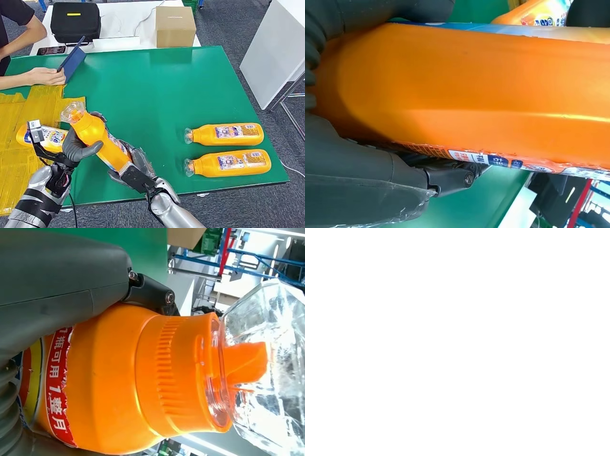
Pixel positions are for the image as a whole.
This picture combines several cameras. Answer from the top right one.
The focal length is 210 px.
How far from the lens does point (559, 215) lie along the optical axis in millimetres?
773

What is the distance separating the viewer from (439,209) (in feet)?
1.306

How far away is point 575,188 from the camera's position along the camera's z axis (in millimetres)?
804

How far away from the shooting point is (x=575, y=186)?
80.4 cm
